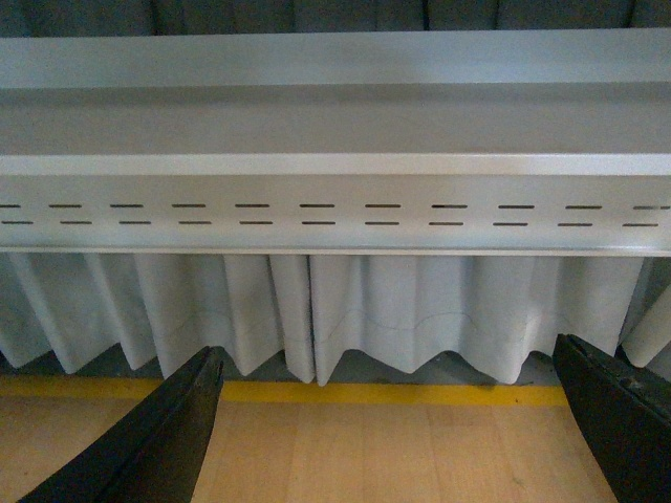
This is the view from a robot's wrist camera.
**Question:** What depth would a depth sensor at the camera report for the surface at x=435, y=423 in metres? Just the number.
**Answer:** 0.737

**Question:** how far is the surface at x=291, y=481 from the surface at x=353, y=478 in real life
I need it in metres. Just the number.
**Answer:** 0.099

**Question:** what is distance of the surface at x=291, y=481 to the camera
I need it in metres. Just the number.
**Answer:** 0.659

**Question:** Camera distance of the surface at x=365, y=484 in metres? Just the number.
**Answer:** 0.651

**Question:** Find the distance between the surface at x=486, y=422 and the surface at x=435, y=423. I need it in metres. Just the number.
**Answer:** 0.090

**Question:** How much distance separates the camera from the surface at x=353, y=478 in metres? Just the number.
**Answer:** 0.663

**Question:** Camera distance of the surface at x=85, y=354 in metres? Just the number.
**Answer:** 0.736

